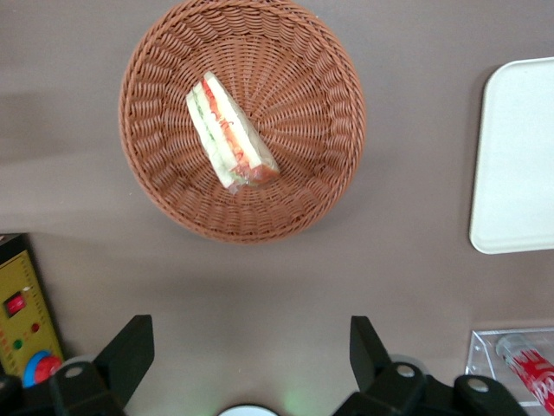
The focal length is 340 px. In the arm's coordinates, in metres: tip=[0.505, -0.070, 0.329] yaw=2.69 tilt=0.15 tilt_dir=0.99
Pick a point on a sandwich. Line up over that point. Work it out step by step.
Sandwich: pixel (241, 159)
Where the gripper would land: (273, 180)
Offset right in the image ≈ -0.029 m
Offset up in the image ≈ 0.046 m
Image right, in the arm's axes = (cos(yaw), sin(yaw)) = (cos(2.69), sin(2.69)) = (-0.900, 0.436)
Image up, in the arm's axes = (-sin(yaw), cos(yaw)) = (-0.436, -0.900)
Move = offset right · image right + offset up · image up = -0.029 · (-0.900, 0.436) + 0.046 · (-0.436, -0.900) = (0.006, -0.054) m
New position = tip + move = (0.505, -0.070) + (0.006, -0.054) = (0.511, -0.124) m
Length of the move = √(0.006² + (-0.054)²) = 0.054 m
Lined up before the move (within 0.02 m)? 0.054 ≥ 0.02, so no
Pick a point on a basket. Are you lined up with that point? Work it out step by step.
Basket: pixel (281, 64)
Where the gripper would land: (273, 180)
Offset right in the image ≈ 0.013 m
Offset up in the image ≈ 0.145 m
Image right, in the arm's axes = (cos(yaw), sin(yaw)) = (cos(2.69), sin(2.69)) = (-0.900, 0.436)
Image up, in the arm's axes = (-sin(yaw), cos(yaw)) = (-0.436, -0.900)
Move = offset right · image right + offset up · image up = 0.013 · (-0.900, 0.436) + 0.145 · (-0.436, -0.900) = (-0.075, -0.125) m
New position = tip + move = (0.505, -0.070) + (-0.075, -0.125) = (0.430, -0.195) m
Length of the move = √((-0.075)² + (-0.125)²) = 0.146 m
Lined up (within 0.02 m)? 0.146 ≥ 0.02, so no
